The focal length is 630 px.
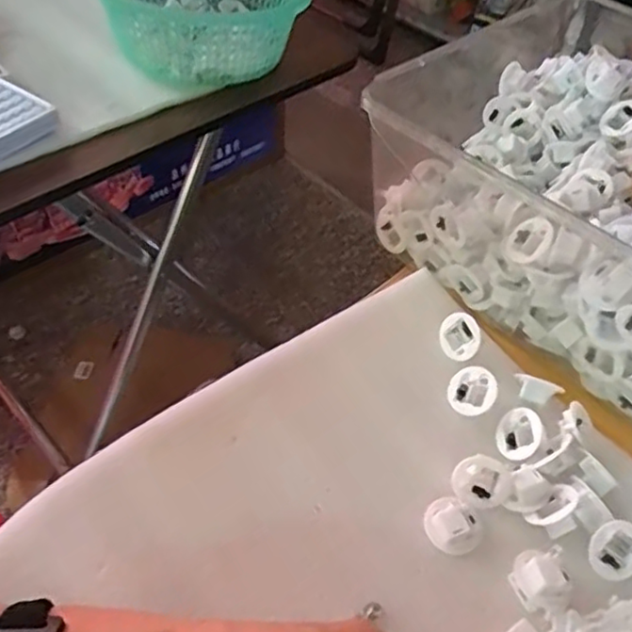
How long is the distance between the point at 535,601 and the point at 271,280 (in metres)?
1.171

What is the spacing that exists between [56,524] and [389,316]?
0.248 metres

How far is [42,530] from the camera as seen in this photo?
0.348 metres

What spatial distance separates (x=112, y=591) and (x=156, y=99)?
543mm

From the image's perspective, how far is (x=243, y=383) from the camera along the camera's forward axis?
15.81 inches

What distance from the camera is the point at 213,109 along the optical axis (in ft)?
2.316

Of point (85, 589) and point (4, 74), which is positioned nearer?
point (85, 589)

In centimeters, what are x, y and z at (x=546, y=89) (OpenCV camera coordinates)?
(19.6, -19.2, 53.4)

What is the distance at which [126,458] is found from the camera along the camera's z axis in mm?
368

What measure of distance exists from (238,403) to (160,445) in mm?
53

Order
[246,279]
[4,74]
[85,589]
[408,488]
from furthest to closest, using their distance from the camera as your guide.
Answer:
1. [246,279]
2. [4,74]
3. [408,488]
4. [85,589]

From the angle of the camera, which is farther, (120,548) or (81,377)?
(81,377)

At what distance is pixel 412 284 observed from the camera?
1.528 feet

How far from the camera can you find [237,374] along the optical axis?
0.404 m

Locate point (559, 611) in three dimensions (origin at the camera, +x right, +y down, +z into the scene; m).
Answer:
(0.130, 0.158, 0.338)

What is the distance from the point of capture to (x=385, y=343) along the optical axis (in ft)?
1.455

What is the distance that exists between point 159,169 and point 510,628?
1.340m

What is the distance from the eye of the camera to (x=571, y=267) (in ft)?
1.334

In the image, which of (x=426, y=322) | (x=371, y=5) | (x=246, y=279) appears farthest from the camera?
(x=371, y=5)

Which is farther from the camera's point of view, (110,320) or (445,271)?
(110,320)

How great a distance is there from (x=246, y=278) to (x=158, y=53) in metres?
0.792

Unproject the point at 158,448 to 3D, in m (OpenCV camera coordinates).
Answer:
(-0.092, 0.078, 0.373)

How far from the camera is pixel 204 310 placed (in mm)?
1418
